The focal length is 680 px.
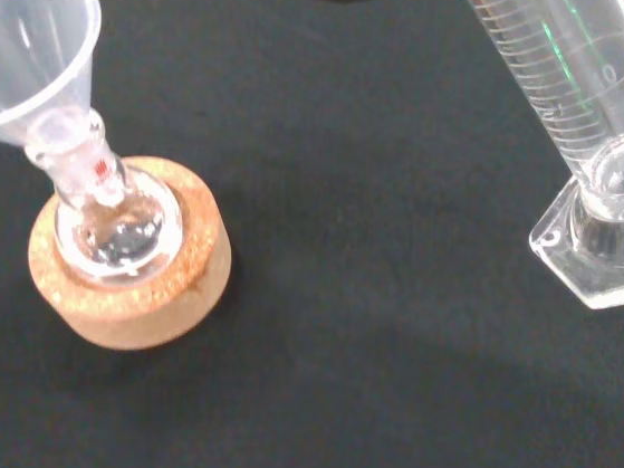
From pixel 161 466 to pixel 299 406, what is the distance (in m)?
0.06

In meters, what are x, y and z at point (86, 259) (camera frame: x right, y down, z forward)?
(-0.087, 0.010, 0.265)

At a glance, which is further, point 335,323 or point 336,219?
point 336,219

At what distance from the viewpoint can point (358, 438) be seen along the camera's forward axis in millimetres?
260

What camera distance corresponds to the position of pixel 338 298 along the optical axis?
0.29 metres

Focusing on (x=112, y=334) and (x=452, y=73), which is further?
(x=452, y=73)

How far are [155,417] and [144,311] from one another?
0.141 ft

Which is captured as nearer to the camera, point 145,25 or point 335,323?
point 335,323

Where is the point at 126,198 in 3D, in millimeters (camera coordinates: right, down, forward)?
(-71, -14, 262)

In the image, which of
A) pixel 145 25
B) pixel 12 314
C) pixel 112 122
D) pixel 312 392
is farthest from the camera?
pixel 145 25

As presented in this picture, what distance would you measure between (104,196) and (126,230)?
0.02 metres

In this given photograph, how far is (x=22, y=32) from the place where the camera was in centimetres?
21.5

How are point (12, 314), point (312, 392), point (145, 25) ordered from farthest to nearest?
point (145, 25) → point (12, 314) → point (312, 392)

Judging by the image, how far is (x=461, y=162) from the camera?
0.33 metres

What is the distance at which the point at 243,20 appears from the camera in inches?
15.61

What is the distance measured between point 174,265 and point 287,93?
13.4cm

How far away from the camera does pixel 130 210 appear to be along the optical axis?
264mm

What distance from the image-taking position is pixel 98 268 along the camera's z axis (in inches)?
10.43

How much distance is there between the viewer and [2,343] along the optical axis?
29.4 cm

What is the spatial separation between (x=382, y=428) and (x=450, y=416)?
2.7 centimetres

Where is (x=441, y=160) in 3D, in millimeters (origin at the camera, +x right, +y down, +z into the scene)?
(63, -36, 330)

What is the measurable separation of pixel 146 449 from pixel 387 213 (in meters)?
0.14

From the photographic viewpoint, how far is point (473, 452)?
0.26m
